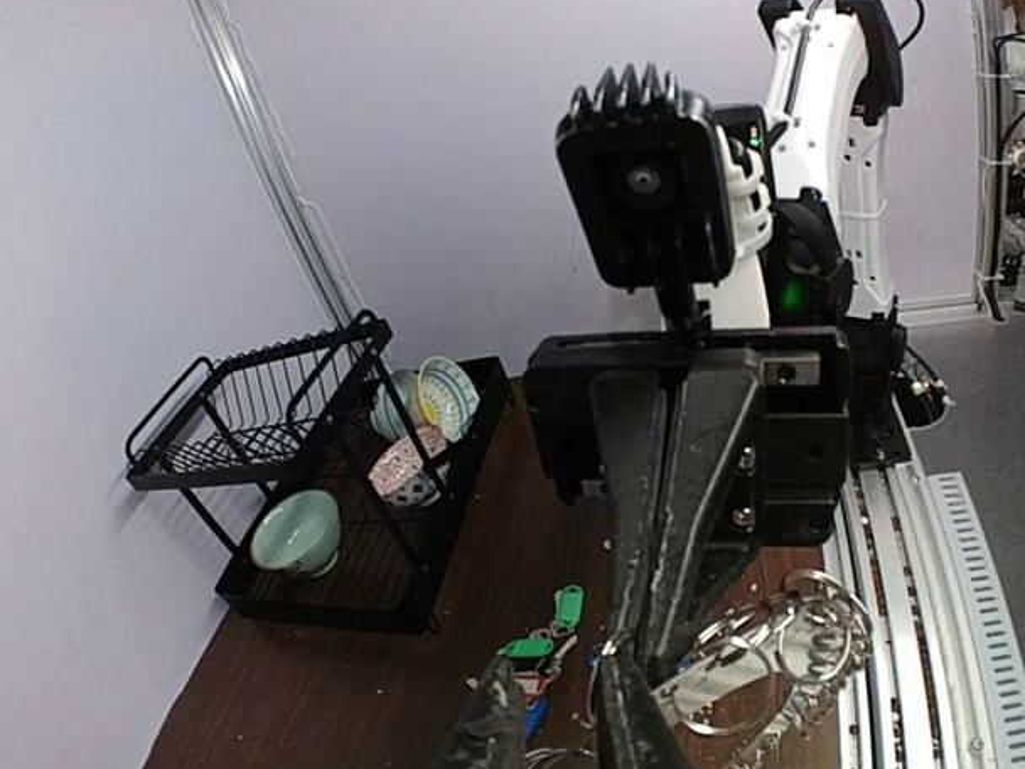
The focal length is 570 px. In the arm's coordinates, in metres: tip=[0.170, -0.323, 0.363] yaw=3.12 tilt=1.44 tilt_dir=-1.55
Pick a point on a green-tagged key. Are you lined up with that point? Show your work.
Green-tagged key: pixel (570, 597)
Going straight down, the gripper lands: below the image
Gap right in the image ≈ -0.096 m
Gap up in the image ≈ 0.275 m
Image right, in the arm's axes = (cos(yaw), sin(yaw)) = (cos(3.12), sin(3.12)) = (-1.000, 0.022)
Image up, in the arm's axes = (-sin(yaw), cos(yaw)) = (-0.022, -1.000)
Move = gap right × image right + gap up × image up = -0.096 × (-1.000, 0.022) + 0.275 × (-0.022, -1.000) = (0.090, -0.277) m
Goal = tip + move = (0.170, -0.323) + (0.090, -0.277) = (0.260, -0.600) m
Distance to move = √(0.090² + (-0.277)²) = 0.291 m
Lined up (within 0.02 m)? 0.291 ≥ 0.02, so no
